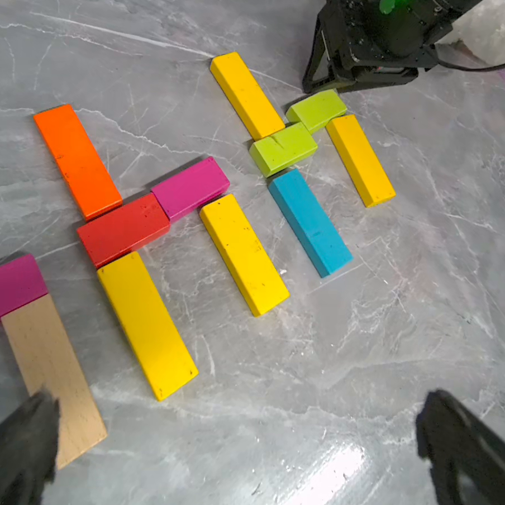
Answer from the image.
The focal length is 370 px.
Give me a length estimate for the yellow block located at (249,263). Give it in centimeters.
Roughly 9.0 cm.
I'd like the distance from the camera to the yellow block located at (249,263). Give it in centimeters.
I'd say 29.2 cm.
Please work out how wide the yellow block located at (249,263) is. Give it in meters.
The yellow block located at (249,263): about 0.032 m.
